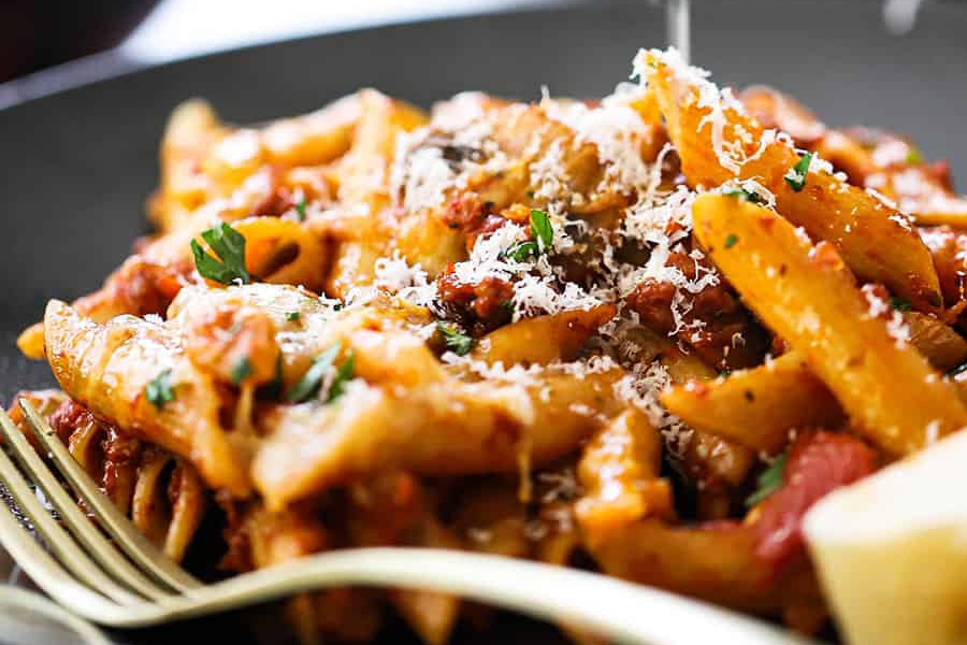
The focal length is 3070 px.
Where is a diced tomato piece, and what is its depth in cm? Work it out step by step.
Pixel: (807, 488)
Edges: (759, 555), (849, 433)
Size in the image = sqrt((849 - 759)^2 + (555 - 433)^2) = 152 px
Real size: about 2.1 cm
Distance = focal length * real size / size in the image = 3070 * 2.1 / 152 = 42.4 cm
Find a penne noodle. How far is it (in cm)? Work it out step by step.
Pixel: (830, 326)
Edges: (704, 197), (936, 435)
Size in the image = sqrt((936 - 704)^2 + (435 - 197)^2) = 332 px
Real size: about 4.7 cm
Distance = focal length * real size / size in the image = 3070 * 4.7 / 332 = 43.5 cm
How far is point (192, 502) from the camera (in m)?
0.44
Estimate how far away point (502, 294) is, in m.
0.46
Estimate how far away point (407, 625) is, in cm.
41.6
